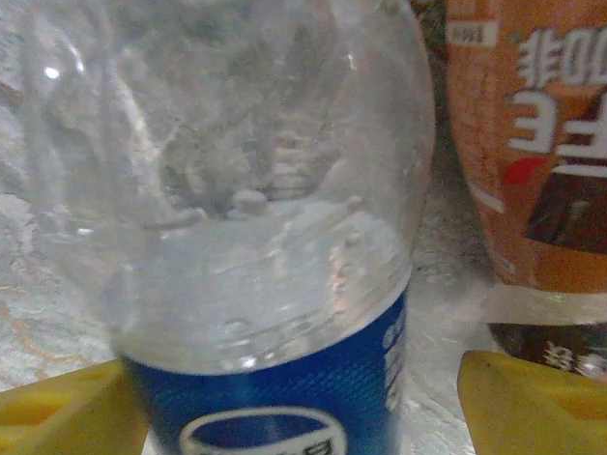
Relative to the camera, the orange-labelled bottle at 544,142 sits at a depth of 2.4 inches.
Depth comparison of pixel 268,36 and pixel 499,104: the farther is pixel 268,36.
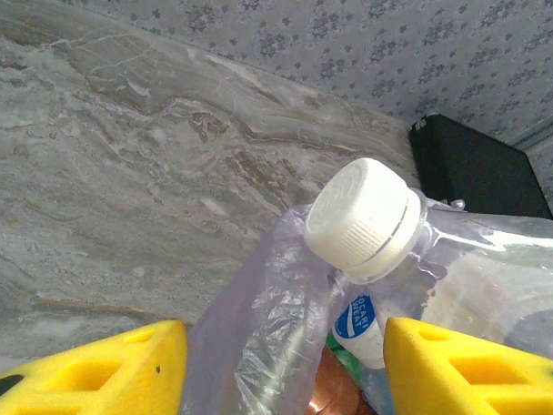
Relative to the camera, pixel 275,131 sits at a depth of 20.9 inches.
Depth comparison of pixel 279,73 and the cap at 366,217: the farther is pixel 279,73.
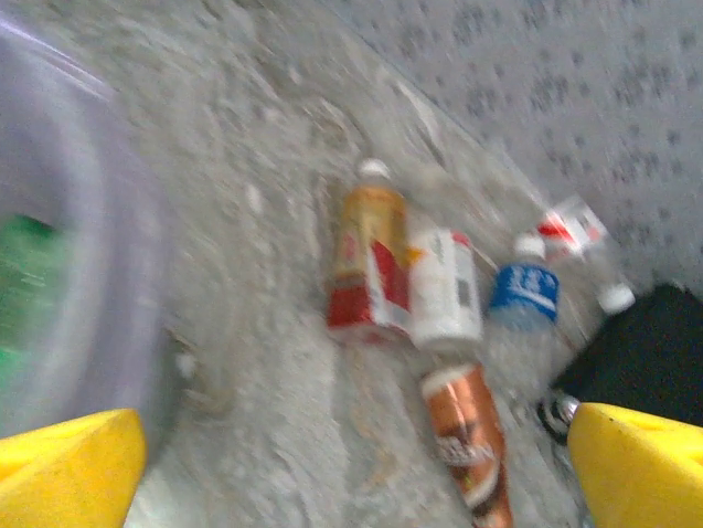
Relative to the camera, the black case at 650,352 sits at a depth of 15.7 inches.
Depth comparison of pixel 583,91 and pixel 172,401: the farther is pixel 583,91.
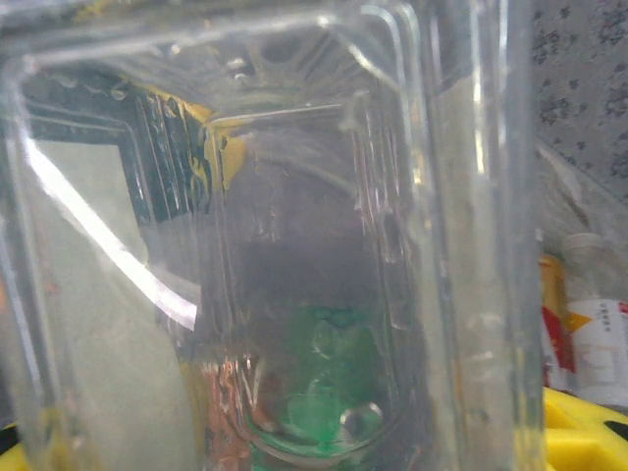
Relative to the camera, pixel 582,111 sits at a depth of 19.4 inches.
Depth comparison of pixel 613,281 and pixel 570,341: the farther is pixel 613,281.
